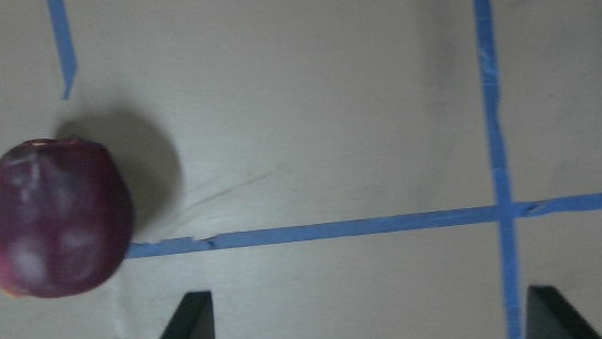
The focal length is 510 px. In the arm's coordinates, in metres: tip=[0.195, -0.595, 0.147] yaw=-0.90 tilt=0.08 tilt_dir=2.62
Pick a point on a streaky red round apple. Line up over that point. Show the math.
Streaky red round apple: at (56, 214)
Going straight down, the gripper lands at: (367, 182)
Error right in the picture ≈ -0.166 m
Error up in the picture ≈ -0.006 m
Picture right, in the arm's axes = (cos(yaw), sin(yaw)) = (cos(-0.90), sin(-0.90)) = (0.622, -0.783)
Picture up, in the arm's axes = (-sin(yaw), cos(yaw)) = (0.783, 0.622)
Move = error right * picture right + error up * picture up = -0.166 * (0.622, -0.783) + (-0.006) * (0.783, 0.622) = (-0.108, 0.126) m
New position = tip + move = (0.195, -0.595) + (-0.108, 0.126) = (0.087, -0.469) m
Length of the move = sqrt((-0.108)^2 + 0.126^2) = 0.166 m
Lined up already (within 0.02 m)? 0.166 >= 0.02, so no
